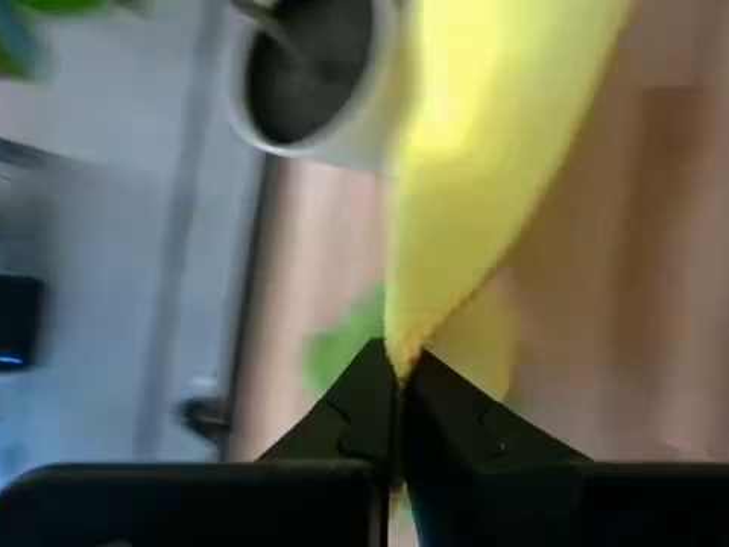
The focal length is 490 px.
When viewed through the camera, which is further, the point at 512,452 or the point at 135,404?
the point at 135,404

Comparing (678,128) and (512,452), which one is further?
(678,128)

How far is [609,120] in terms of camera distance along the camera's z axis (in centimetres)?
34.3

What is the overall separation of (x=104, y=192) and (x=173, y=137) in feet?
1.78

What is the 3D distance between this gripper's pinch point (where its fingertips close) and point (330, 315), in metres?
0.35

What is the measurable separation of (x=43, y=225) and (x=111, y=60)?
3.178ft

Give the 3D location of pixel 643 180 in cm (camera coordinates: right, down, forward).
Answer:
(18.5, -6.2, 32.9)

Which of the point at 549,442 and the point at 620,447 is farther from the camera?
the point at 620,447

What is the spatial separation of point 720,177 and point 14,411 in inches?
128.84

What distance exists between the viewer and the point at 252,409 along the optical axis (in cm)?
49.6

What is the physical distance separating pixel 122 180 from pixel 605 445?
7.942 feet

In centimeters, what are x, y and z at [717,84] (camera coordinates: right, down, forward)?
(22.1, -11.9, 31.1)

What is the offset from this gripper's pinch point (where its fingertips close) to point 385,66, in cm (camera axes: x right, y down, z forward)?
(0.4, -14.3, 18.2)

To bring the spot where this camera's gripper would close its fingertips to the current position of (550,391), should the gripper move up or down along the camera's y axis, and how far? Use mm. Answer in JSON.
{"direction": "down", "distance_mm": 63}

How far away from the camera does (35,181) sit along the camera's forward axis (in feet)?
9.03

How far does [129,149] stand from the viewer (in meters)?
2.28

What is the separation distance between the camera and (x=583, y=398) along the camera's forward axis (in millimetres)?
335

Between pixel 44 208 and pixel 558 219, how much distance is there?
300.0cm

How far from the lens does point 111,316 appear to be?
2218 mm

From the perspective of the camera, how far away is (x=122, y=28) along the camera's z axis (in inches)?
95.95

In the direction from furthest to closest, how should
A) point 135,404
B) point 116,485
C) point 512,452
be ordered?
point 135,404, point 512,452, point 116,485

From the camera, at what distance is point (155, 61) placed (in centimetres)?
225.0

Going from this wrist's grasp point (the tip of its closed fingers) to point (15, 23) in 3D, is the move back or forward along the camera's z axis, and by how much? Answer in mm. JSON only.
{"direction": "forward", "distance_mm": 36}

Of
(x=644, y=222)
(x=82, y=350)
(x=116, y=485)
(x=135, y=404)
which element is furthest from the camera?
(x=82, y=350)

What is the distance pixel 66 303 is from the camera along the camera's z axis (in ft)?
8.00

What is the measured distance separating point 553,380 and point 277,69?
0.30 metres

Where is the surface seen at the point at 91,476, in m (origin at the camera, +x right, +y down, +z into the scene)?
(-0.019, 0.014, 0.034)
